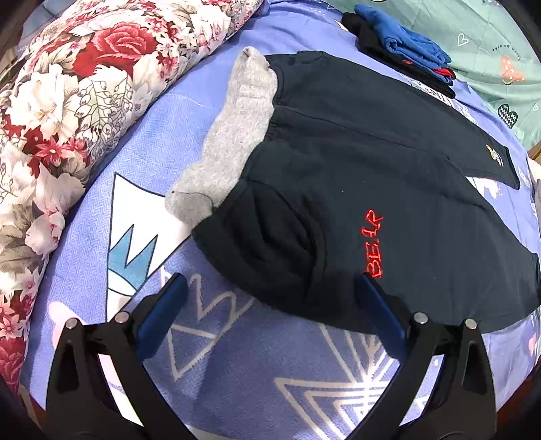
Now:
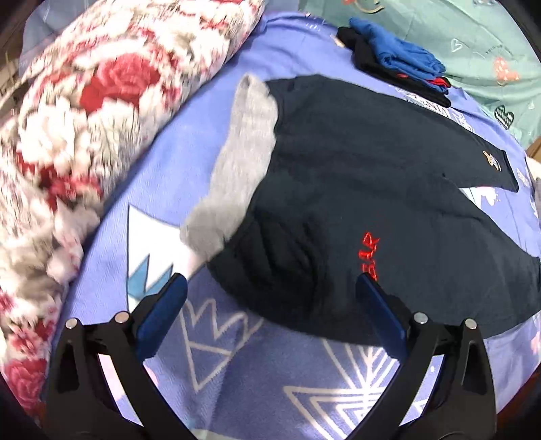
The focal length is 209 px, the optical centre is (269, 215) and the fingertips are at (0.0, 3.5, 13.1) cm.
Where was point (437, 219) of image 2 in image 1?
[440, 202]
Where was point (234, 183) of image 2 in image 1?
[227, 150]
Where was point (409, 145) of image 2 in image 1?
[412, 130]
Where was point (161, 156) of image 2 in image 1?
[153, 126]
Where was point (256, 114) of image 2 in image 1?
[254, 84]
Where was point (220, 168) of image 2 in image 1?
[214, 135]
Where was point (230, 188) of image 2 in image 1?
[222, 155]
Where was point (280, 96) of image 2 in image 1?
[280, 71]
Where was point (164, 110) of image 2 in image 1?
[160, 79]
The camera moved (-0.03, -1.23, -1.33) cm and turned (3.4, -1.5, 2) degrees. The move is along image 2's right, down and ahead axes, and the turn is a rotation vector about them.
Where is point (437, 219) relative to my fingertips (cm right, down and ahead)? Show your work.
Match in image 1: (440, 202)
Lens distortion: too large to triangulate
Depth ≈ 16.6 cm
Right of the camera ≈ 17.5 cm
Down from the camera ≈ 0.4 cm
From the fingertips = (right, down, depth) − fingertips = (17.5, 0.4, 16.6) − (0.0, 3.5, 13.1) = (17.5, -3.1, 3.5) cm
Would the fingertips close on that exact spot? no
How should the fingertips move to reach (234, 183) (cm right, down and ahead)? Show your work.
Match in image 1: (227, 150)
Lens distortion: too large to triangulate
Depth ≈ 15.1 cm
Right of the camera = (x − centre x) × depth / focal length = (234 − 269) × 15.1 / 209 = -2.5 cm
Down from the camera = (y − centre y) × depth / focal length = (183 − 215) × 15.1 / 209 = -2.3 cm
From the fingertips = (right, down, depth) − fingertips = (-2.5, -2.3, 15.1) − (0.0, 3.5, 13.1) = (-2.5, -5.8, 2.0) cm
Would the fingertips close on that exact spot? no
